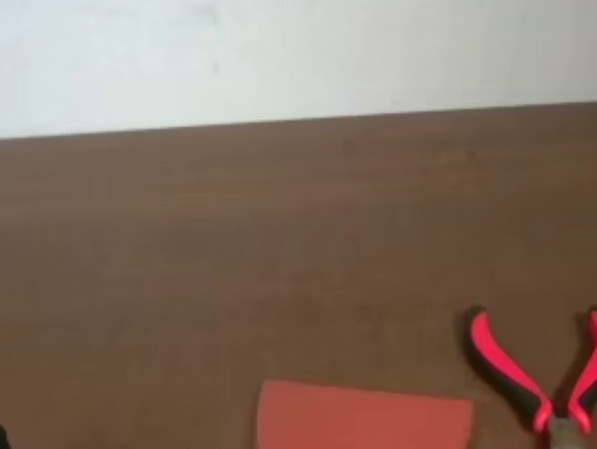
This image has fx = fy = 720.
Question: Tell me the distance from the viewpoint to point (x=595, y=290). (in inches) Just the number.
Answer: 15.5

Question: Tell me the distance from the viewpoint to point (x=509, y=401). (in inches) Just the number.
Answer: 13.0

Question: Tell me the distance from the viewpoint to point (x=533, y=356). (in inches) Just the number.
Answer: 13.9

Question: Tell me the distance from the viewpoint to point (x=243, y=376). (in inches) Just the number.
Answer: 14.2

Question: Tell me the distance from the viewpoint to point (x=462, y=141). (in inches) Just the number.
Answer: 22.4

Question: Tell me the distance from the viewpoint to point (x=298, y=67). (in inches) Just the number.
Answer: 24.0

